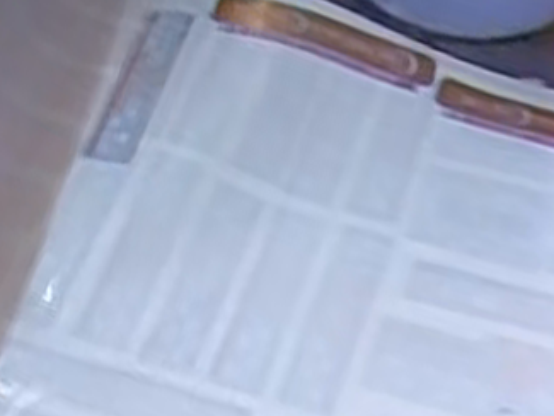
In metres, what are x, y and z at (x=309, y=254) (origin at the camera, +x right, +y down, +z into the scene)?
(0.011, 0.016, 0.472)

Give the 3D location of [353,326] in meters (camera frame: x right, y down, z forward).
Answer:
(0.025, 0.039, 0.452)

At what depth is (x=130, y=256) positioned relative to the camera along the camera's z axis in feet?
1.505

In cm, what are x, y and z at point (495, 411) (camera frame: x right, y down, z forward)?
(6.8, 6.3, 42.9)

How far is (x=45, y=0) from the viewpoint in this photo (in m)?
0.521

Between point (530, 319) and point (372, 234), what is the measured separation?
63 millimetres

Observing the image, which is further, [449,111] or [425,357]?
[449,111]

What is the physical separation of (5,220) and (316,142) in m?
0.119

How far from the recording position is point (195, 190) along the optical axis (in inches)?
18.98

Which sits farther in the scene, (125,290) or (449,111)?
(449,111)

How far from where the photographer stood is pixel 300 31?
1.767ft

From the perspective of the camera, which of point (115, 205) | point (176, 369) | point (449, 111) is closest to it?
point (176, 369)

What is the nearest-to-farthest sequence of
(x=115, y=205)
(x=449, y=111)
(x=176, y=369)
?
(x=176, y=369) → (x=115, y=205) → (x=449, y=111)

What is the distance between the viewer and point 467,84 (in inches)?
21.50

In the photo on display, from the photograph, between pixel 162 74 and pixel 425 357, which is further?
pixel 162 74

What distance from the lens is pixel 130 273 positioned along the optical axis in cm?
45.3

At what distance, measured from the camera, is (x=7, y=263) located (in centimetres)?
46.0

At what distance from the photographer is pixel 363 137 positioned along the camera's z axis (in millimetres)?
513

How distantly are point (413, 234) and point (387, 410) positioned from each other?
0.258 ft

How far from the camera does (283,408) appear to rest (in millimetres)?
420

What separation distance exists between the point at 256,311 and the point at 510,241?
0.326 feet

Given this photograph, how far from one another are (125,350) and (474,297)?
121 millimetres

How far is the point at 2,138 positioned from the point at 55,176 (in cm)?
2.3
